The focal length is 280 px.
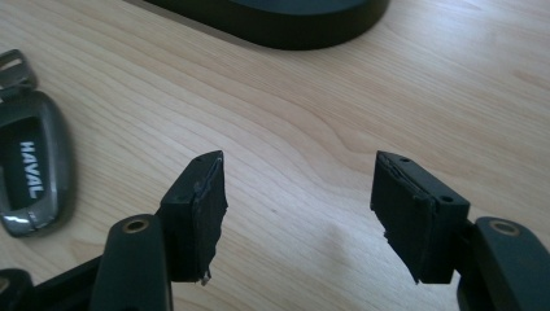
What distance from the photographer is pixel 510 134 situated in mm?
168

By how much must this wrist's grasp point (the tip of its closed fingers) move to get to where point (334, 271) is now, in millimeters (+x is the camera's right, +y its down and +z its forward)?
(20, 51, 26)

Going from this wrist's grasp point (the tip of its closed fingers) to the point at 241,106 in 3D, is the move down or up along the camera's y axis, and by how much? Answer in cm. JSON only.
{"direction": "up", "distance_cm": 3.8}

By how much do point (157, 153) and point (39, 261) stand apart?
7.9 centimetres

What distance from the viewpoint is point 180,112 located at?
7.13 inches

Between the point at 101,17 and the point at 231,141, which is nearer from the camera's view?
the point at 231,141

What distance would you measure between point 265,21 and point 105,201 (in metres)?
0.146

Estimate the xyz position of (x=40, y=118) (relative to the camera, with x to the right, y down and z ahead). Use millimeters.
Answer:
(-135, -21, 161)

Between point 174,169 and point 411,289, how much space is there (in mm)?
139

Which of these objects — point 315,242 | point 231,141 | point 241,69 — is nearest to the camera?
point 315,242

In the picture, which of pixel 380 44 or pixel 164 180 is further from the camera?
pixel 380 44

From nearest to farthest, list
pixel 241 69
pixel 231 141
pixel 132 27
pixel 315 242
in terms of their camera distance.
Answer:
pixel 315 242 → pixel 231 141 → pixel 241 69 → pixel 132 27

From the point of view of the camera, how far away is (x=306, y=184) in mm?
158

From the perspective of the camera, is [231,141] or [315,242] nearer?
[315,242]

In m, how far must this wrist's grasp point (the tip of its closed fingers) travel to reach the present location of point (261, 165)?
0.054

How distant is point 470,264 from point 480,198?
0.355ft

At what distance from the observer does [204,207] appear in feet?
0.242

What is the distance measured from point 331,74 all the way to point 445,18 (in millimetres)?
103

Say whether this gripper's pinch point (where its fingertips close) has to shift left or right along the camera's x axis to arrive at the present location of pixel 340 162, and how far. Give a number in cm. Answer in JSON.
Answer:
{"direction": "right", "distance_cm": 2.9}

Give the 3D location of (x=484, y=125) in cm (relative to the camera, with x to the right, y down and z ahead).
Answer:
(12.8, -1.8, 17.1)

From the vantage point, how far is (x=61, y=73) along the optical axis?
7.83 inches

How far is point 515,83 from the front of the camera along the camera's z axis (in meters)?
0.183

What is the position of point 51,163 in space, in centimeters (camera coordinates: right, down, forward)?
(-12.3, 0.5, 15.4)

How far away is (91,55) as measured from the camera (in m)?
0.206

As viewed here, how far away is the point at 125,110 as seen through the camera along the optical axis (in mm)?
183

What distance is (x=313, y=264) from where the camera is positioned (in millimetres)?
140

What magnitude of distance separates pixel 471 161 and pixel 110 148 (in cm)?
21.3
